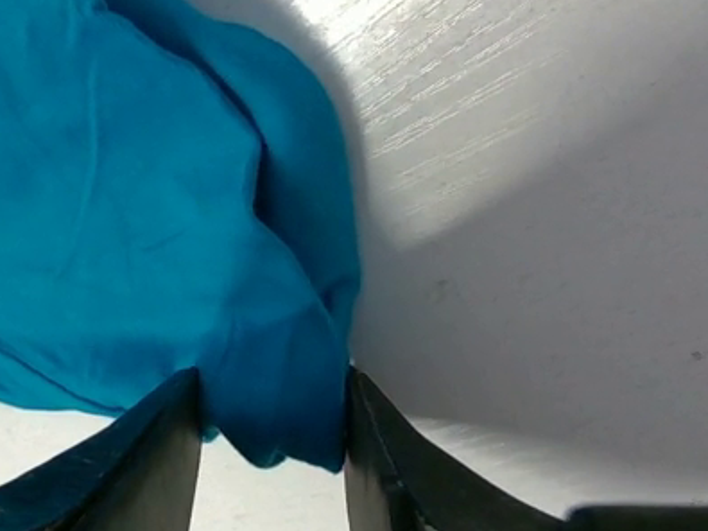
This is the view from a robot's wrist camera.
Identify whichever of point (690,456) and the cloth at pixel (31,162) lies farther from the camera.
That would be the cloth at pixel (31,162).
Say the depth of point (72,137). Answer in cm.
Roughly 14.4 cm from the viewpoint.
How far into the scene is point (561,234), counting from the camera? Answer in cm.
11.2 cm from the camera.
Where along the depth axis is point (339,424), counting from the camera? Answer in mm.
The camera is 140 mm from point (339,424).
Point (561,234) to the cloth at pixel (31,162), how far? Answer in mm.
Straight line: 112 mm.
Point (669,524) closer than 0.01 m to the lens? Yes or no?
no
